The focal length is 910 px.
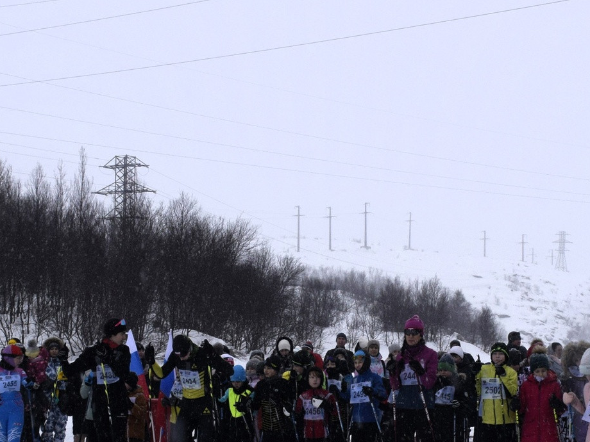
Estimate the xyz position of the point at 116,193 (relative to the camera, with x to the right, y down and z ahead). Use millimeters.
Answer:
(-8454, -1201, 44017)

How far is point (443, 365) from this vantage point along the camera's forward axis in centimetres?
1130

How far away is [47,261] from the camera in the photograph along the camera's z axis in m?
38.8

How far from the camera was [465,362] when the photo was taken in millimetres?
12660

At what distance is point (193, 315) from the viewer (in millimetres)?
41575

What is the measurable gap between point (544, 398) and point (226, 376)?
13.6 feet

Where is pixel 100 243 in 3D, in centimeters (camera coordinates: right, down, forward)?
(-842, 104, 4002)

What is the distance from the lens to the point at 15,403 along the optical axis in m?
12.4

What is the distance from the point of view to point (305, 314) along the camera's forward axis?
52.0 meters

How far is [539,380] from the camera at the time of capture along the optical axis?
34.8 ft

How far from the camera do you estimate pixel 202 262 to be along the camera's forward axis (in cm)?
4240

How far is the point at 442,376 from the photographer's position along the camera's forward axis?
37.1ft

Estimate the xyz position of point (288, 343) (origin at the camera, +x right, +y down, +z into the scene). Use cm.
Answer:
(-7, 164, 1208)
